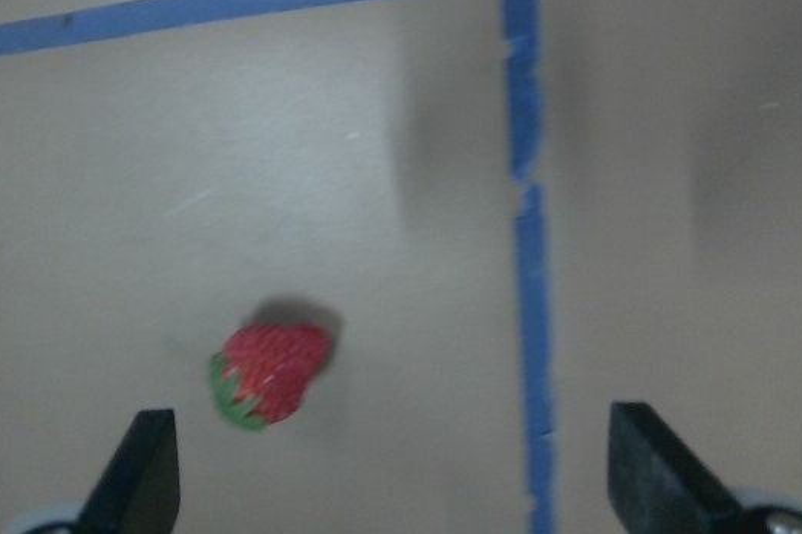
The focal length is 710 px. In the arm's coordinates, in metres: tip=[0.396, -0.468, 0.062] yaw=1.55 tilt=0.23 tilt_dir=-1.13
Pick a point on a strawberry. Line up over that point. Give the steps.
Strawberry: at (262, 372)
Where the gripper would land: (418, 308)
Gap right in the image ≈ -0.048 m
Gap up in the image ≈ -0.018 m
Image right, in the arm's axes = (cos(yaw), sin(yaw)) = (cos(1.55), sin(1.55)) = (0.021, 1.000)
Image up, in the arm's axes = (-sin(yaw), cos(yaw)) = (-1.000, 0.021)
Move = gap right × image right + gap up × image up = -0.048 × (0.021, 1.000) + (-0.018) × (-1.000, 0.021) = (0.017, -0.048) m
New position = tip + move = (0.396, -0.468) + (0.017, -0.048) = (0.413, -0.516) m
Length of the move = √(0.017² + (-0.048)²) = 0.051 m
Lined up before the move (within 0.02 m)? 0.051 ≥ 0.02, so no
